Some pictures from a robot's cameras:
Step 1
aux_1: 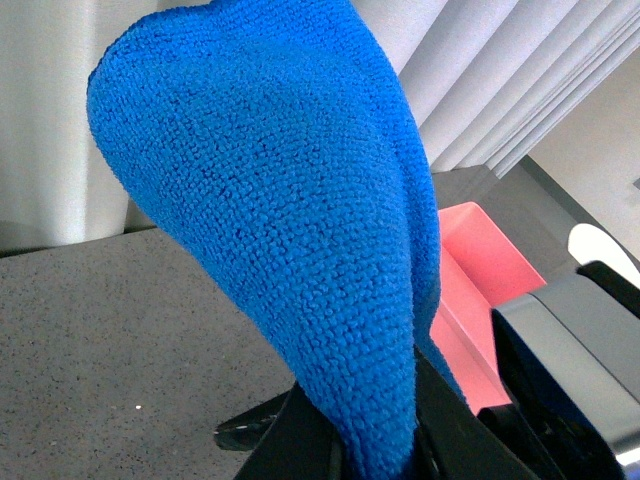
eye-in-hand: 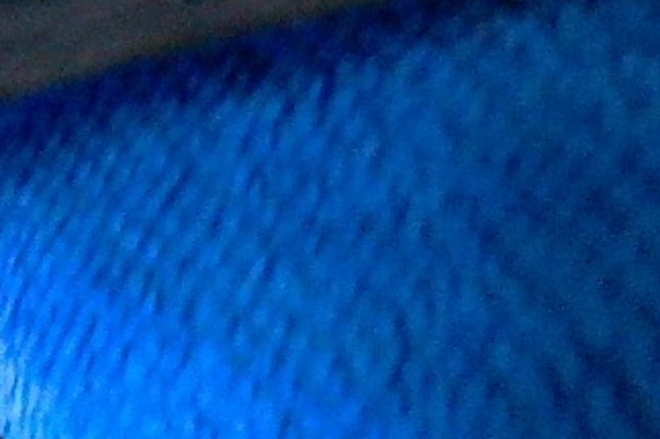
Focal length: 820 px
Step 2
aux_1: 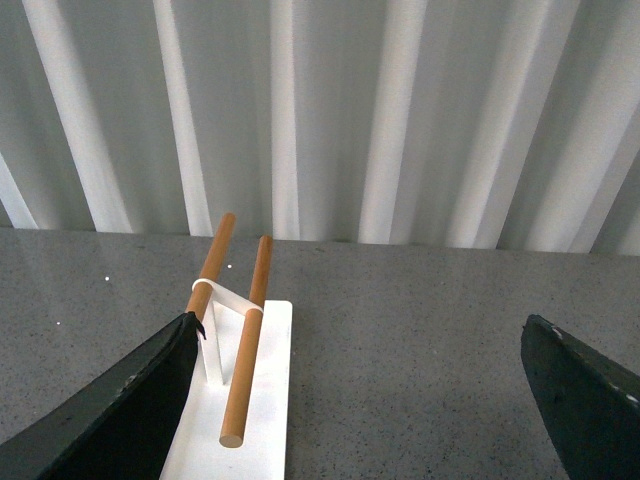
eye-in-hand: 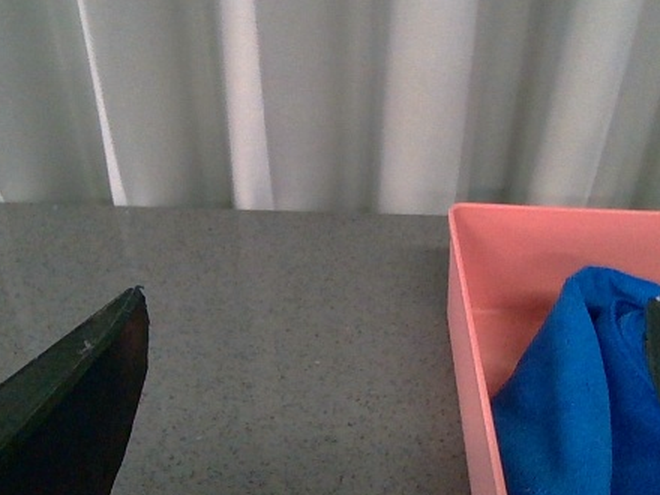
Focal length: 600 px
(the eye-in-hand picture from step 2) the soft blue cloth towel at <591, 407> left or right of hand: Right
